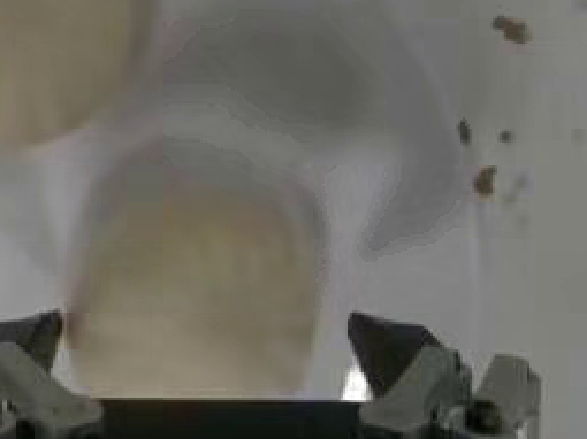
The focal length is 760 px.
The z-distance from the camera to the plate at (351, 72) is 0.251m.
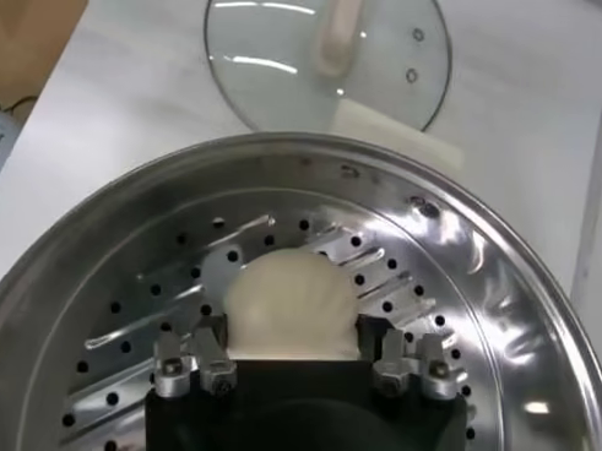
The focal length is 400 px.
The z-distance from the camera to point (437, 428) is 0.137m.
